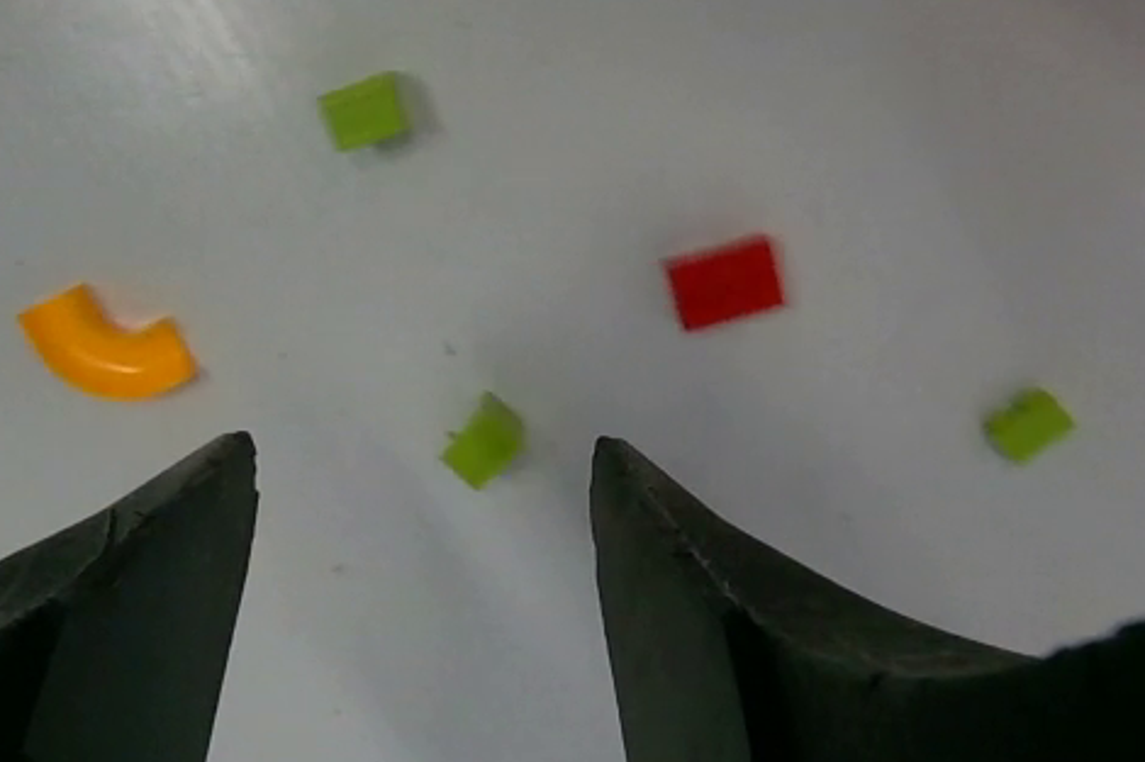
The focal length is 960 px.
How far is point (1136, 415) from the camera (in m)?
0.223
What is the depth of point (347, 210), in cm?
22.6
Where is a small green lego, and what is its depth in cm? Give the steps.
Location: (490, 441)
Edge pixels: (459, 477), (513, 410)
Apparent span = √((513 − 459)² + (477 − 410)²) = 86 px
Actual span ≈ 2.1 cm
Distance = focal length × actual span / apparent span = 960 × 2.1 / 86 = 23.4 cm
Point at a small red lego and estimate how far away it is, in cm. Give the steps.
Location: (729, 283)
Edge pixels: (673, 298), (778, 267)
Apparent span = √((778 − 673)² + (298 − 267)²) = 109 px
Actual span ≈ 2.4 cm
Distance = focal length × actual span / apparent span = 960 × 2.4 / 109 = 21.1 cm
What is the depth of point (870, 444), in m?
0.231
